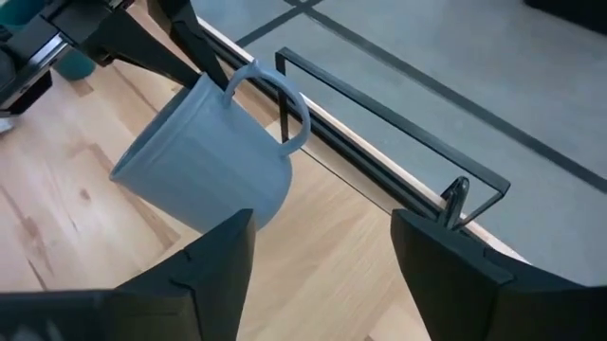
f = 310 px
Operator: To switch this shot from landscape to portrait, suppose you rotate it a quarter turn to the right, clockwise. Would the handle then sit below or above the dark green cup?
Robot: Below.
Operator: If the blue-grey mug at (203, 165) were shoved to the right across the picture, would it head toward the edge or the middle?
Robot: The middle.
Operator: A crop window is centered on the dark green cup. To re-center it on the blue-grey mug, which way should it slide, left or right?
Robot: Right.
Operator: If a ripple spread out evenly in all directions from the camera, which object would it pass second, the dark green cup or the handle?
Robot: The dark green cup.
